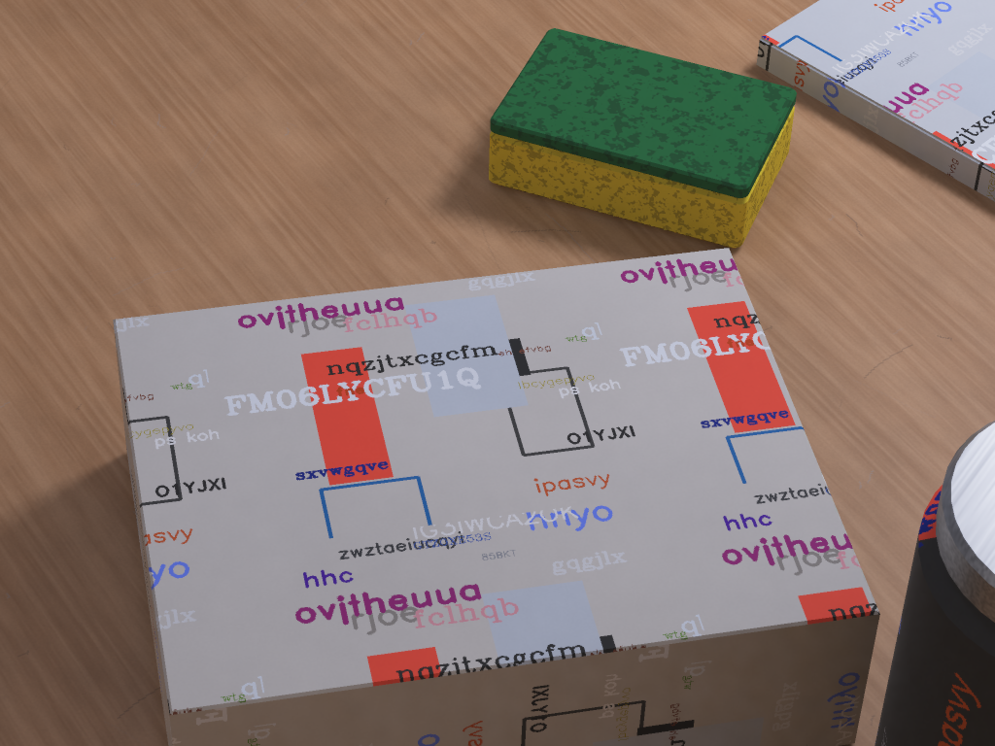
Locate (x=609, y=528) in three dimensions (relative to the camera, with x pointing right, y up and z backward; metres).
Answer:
(0.033, -0.046, -0.757)

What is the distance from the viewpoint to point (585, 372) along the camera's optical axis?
806mm

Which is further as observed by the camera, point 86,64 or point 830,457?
point 86,64

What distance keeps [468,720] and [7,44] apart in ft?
1.38

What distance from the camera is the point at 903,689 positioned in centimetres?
68.5

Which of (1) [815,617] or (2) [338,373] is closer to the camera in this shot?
(1) [815,617]

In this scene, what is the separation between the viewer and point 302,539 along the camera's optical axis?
0.75 meters

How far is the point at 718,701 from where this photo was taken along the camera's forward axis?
0.75 metres

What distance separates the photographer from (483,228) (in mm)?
950

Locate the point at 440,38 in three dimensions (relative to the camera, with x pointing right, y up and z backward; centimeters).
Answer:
(-2.3, 13.6, -103.6)

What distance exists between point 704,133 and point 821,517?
22.6cm

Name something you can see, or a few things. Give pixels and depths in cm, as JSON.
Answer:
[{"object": "box", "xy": [490, 518], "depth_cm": 75.9}]

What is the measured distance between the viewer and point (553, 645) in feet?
2.37

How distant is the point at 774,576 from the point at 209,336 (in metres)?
0.20

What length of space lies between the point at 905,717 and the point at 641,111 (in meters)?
0.33

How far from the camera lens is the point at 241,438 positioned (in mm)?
780

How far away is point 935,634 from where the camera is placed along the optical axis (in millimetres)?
656

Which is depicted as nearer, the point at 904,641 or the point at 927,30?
the point at 904,641
